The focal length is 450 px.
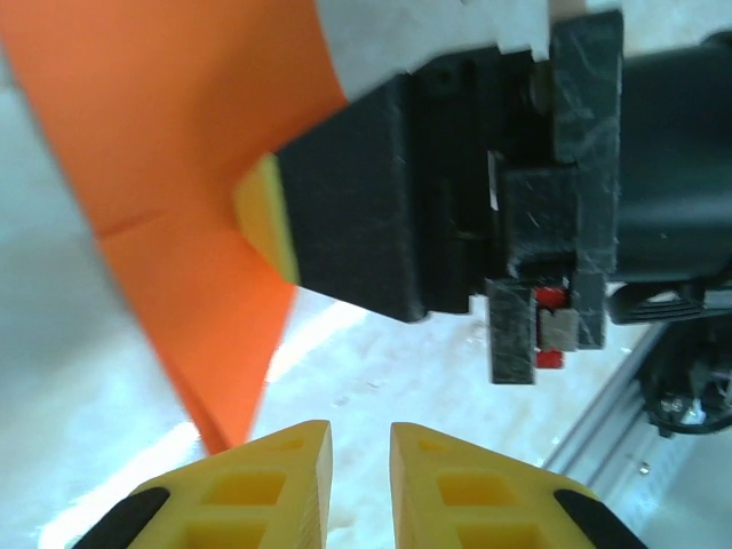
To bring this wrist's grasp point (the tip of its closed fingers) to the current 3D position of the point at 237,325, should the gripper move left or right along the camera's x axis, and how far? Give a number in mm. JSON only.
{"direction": "left", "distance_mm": 42}

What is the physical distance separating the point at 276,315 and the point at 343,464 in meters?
0.070

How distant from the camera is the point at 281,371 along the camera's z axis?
163 millimetres

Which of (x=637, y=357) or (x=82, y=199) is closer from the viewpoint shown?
(x=82, y=199)

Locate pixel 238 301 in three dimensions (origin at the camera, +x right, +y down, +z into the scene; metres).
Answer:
(-0.040, 0.008, 0.151)

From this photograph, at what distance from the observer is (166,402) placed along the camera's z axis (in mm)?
142

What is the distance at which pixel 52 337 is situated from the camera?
123 millimetres

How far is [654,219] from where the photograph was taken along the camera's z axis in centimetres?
8.7

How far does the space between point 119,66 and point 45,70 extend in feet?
0.059

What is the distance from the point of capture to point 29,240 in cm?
11.8

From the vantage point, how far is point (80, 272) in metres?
0.125

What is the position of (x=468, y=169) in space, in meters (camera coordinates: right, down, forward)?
(0.023, -0.023, 0.095)

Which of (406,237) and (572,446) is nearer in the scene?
(406,237)

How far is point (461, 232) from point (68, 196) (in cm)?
10.6

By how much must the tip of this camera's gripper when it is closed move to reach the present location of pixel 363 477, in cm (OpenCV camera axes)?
(0.1, 4.9, 9.4)

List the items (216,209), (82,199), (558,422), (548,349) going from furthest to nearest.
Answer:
(558,422) → (216,209) → (82,199) → (548,349)

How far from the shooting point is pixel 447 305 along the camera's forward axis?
0.339ft

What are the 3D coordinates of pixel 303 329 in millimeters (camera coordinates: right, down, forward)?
(-20, 19, 166)

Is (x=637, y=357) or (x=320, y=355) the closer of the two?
(x=320, y=355)

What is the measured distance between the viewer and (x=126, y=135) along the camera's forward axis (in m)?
0.128

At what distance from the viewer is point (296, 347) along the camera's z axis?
165 millimetres

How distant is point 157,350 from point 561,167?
12.3 cm

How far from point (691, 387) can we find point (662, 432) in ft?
0.134

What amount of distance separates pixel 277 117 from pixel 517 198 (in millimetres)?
104

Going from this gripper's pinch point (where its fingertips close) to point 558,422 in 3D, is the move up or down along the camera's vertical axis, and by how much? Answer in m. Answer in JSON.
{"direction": "down", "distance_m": 0.051}

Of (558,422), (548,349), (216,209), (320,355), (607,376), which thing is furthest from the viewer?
(607,376)

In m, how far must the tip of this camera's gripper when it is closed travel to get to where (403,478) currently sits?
0.025
